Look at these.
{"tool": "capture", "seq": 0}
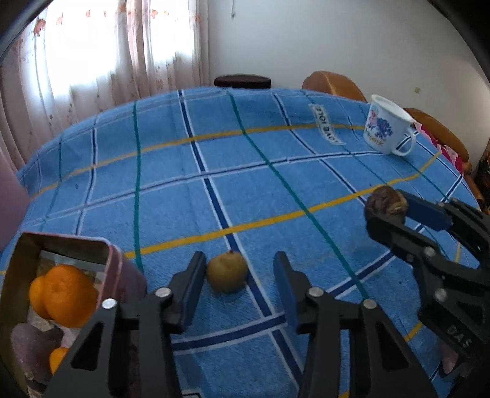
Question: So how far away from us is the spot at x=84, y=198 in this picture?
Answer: 17.7 cm

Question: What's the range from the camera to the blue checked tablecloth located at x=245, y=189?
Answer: 18.6 cm

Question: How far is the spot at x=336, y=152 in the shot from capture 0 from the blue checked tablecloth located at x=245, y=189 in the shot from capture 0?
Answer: 16.9 cm

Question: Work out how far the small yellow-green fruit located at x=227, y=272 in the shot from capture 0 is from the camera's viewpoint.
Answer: 10.7 cm

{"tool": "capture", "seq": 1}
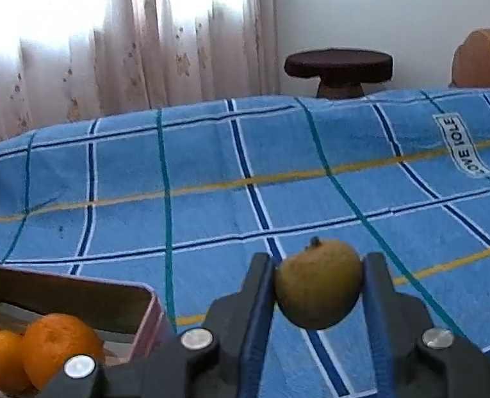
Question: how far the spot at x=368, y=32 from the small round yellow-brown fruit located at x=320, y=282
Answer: 250.2 cm

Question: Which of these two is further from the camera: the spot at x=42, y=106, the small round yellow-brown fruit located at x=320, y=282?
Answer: the spot at x=42, y=106

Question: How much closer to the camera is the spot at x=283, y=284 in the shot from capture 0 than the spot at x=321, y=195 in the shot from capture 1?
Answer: 25.1 cm

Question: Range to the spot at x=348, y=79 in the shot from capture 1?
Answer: 193.0 cm

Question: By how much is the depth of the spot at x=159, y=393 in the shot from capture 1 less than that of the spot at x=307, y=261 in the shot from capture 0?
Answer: 6.8 cm

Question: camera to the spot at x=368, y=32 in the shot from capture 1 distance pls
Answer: 223.7 cm

